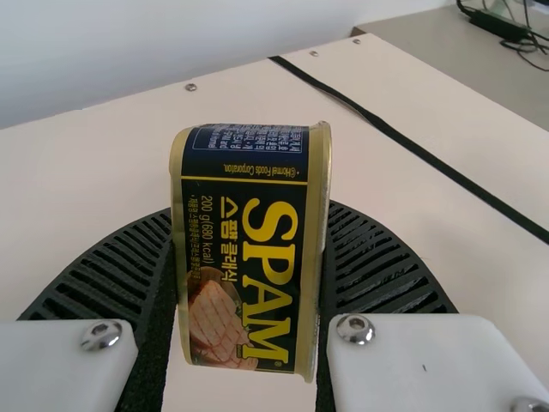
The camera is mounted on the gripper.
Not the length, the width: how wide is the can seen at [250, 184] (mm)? My estimate is 46 mm.
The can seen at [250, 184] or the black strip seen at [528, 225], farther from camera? I'd go with the black strip.
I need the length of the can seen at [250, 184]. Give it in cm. close to 8.2 cm
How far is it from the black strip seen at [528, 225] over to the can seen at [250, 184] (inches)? approx 15.7 in
